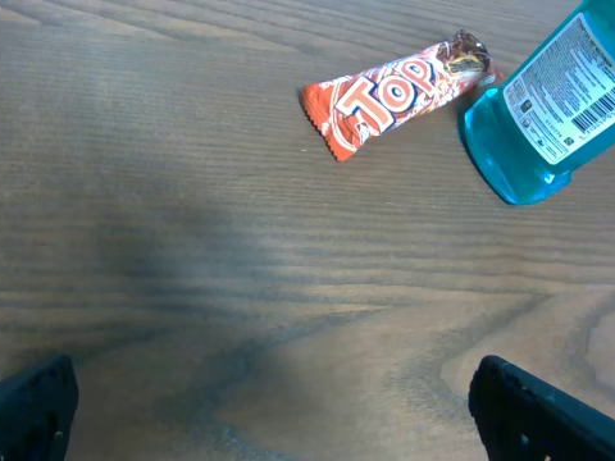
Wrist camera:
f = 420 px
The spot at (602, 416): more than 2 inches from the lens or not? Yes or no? Yes
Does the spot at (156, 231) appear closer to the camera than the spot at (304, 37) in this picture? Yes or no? Yes
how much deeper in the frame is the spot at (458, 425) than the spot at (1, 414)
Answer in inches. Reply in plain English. From the camera, the spot at (458, 425) is more distant than the spot at (1, 414) by 5.2 inches.
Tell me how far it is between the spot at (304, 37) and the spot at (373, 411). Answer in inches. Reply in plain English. The segment joining the spot at (304, 37) and the spot at (373, 411) has a length of 9.6 inches.
